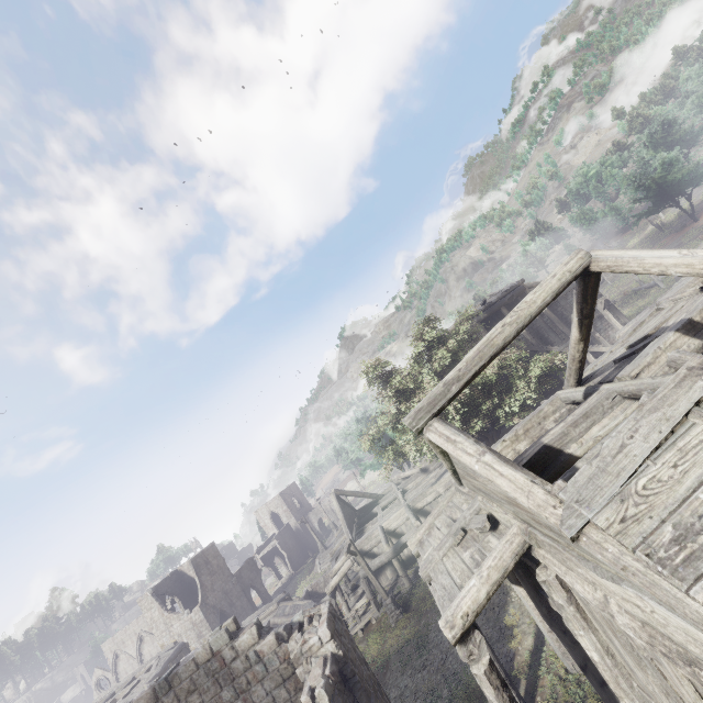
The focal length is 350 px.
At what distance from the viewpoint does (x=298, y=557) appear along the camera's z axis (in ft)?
174

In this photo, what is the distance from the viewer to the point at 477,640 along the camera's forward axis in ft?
20.9

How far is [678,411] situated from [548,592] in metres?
4.25

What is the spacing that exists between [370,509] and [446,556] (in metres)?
23.0

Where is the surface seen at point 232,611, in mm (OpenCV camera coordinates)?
(-12556, 27368, 37031)

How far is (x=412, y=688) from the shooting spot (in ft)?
47.3

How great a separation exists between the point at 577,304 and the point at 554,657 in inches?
427

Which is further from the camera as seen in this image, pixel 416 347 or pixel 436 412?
pixel 416 347

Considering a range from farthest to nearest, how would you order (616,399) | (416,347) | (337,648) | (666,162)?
(666,162), (416,347), (337,648), (616,399)

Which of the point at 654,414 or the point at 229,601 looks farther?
the point at 229,601

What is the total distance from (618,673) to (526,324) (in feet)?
20.2

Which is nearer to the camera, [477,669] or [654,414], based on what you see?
[654,414]

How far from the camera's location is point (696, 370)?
445 cm

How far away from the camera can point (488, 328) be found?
91.2 ft

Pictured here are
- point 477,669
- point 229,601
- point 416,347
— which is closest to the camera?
point 477,669

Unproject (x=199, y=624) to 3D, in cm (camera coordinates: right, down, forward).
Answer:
(-1481, 2657, 3422)

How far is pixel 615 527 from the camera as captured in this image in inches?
147

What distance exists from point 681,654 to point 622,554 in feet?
3.31

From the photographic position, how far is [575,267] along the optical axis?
280 inches

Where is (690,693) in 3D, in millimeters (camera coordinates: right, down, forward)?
(3617, 3652, 3752)

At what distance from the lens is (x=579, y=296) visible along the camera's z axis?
26.0 feet

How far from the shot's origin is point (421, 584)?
66.3 ft

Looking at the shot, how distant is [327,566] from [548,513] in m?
42.8
